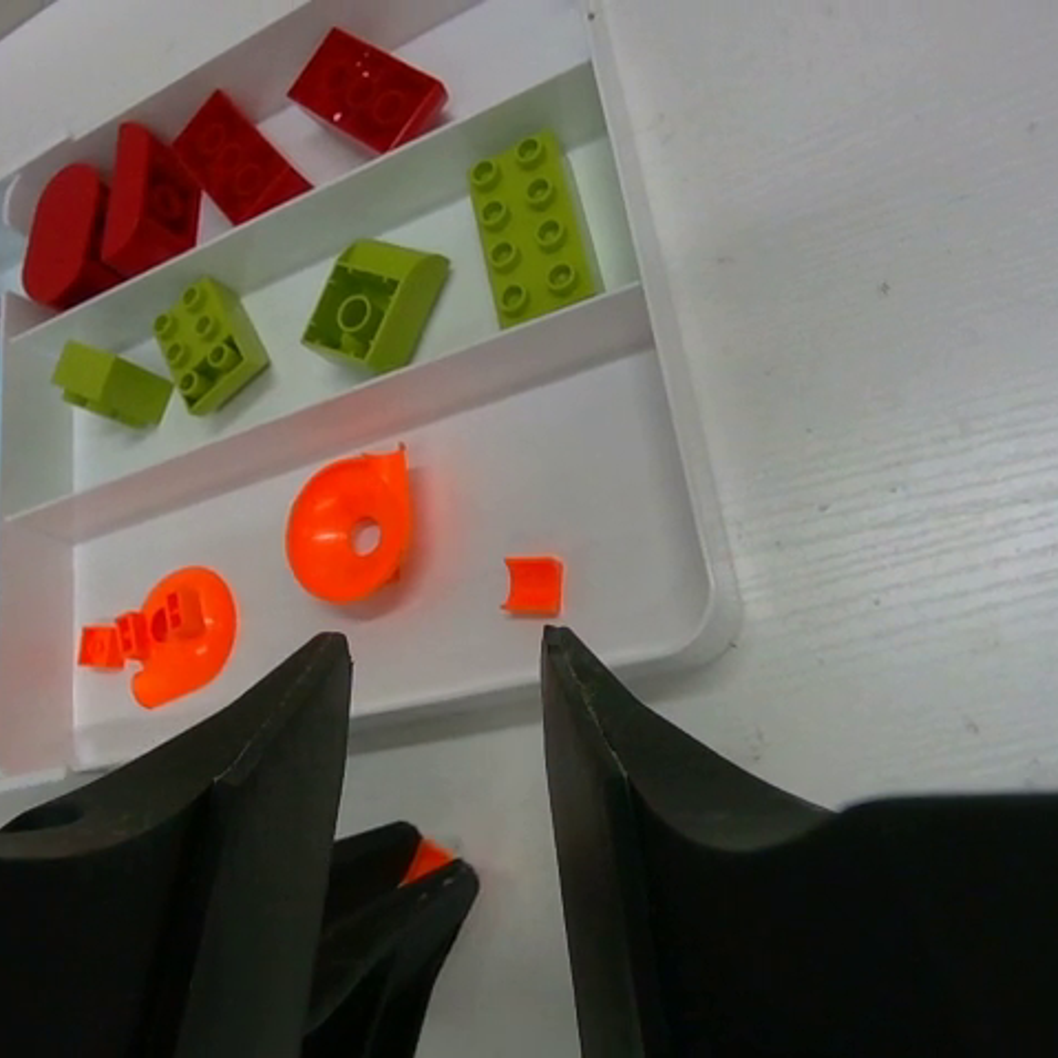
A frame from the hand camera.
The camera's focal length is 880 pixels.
Query: is the lime green brick at (537, 248) thinner than 1.6 cm across
(yes/no)
Result: no
Query: distance from camera to the lime green brick at (537, 248)? Tell me briefly.
Result: The distance from the camera to the lime green brick at (537, 248) is 27.0 cm.
